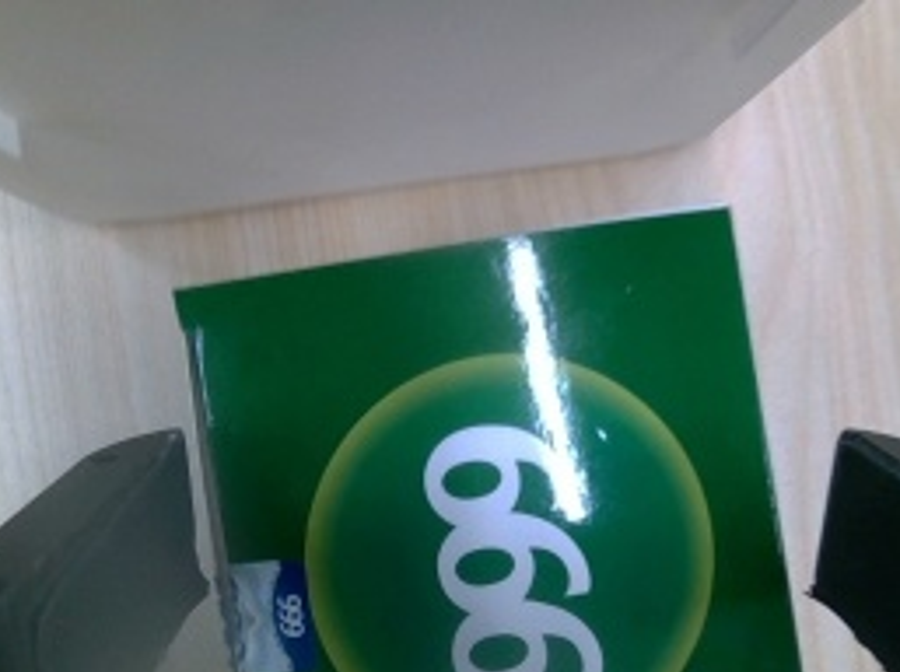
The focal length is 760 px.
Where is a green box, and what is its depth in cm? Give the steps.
Position in the image: (481, 411)
Edge pixels: (228, 598), (771, 513)
Size in the image = √((771 − 228)² + (598 − 513)²) = 550 px
Real size ≈ 7.5 cm
Depth = focal length × real size / size in the image = 760 × 7.5 / 550 = 10.4 cm
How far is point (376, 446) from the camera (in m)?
0.102
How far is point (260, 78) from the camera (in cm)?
10.6
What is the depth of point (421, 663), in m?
0.102
